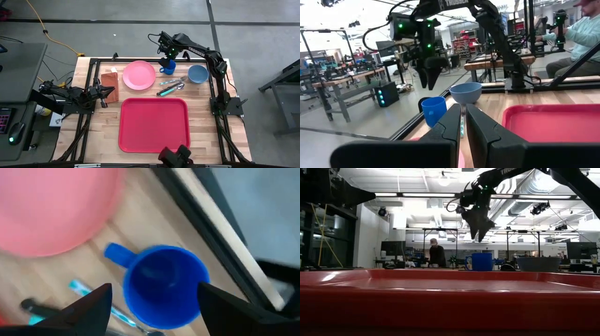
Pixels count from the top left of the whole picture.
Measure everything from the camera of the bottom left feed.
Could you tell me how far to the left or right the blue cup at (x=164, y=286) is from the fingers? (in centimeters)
Best guess: 2.8 cm right.
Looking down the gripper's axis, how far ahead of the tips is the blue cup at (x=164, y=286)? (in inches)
About 5.0 in.
